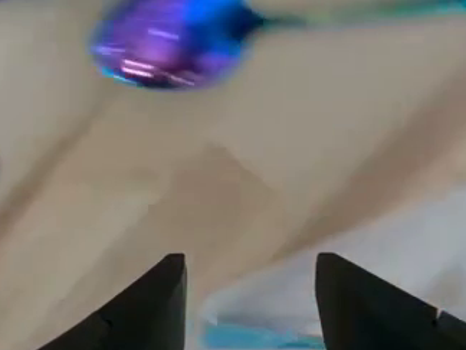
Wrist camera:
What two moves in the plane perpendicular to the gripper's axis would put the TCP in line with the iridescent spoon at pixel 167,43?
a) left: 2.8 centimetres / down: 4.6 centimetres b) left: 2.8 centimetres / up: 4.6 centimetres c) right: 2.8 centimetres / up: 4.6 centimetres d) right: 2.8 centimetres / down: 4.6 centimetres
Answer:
b) left: 2.8 centimetres / up: 4.6 centimetres
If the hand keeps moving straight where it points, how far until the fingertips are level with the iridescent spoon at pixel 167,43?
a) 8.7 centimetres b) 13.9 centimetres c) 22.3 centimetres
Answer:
a) 8.7 centimetres
